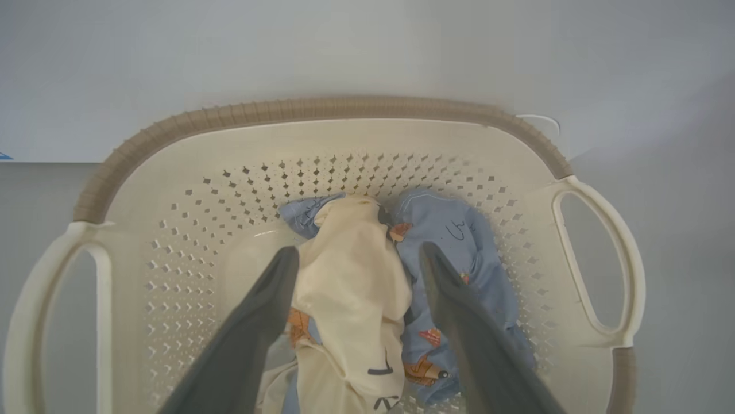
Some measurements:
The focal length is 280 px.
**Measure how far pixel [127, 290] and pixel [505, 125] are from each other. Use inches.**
9.9 in

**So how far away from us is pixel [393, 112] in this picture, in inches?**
7.2 in

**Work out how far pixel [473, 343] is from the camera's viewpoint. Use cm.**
6.7 cm

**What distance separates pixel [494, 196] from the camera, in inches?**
9.6 in

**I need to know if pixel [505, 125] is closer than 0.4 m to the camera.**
yes

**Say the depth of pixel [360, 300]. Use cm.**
18.5 cm

